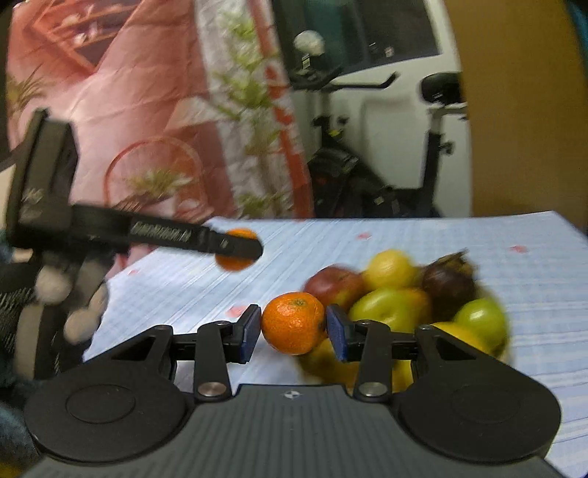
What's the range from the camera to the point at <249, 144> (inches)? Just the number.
44.0
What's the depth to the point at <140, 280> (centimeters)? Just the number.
46.2
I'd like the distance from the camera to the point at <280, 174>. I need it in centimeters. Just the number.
123.3
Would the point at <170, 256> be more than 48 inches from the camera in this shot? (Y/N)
N
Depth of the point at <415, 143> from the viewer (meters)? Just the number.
1.176
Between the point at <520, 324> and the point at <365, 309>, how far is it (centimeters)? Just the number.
17.2
